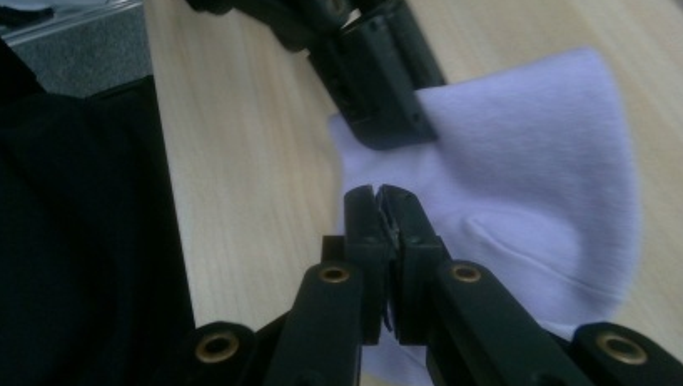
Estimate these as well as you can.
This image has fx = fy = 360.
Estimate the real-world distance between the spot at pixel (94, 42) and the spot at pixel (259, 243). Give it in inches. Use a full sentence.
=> In the real scene, the spot at pixel (94, 42) and the spot at pixel (259, 243) are separated by 45.4 in, point to point.
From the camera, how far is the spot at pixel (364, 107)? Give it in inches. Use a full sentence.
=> Relative to the camera, the spot at pixel (364, 107) sits at a depth of 4.2 in.
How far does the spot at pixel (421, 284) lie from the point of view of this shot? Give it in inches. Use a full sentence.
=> From the viewpoint of this photo, the spot at pixel (421, 284) is 2.5 in away.
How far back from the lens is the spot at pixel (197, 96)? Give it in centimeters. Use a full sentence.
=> From the viewpoint of this photo, the spot at pixel (197, 96) is 16.0 cm away.
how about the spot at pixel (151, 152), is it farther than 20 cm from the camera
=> Yep
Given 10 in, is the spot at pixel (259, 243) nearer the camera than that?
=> Yep
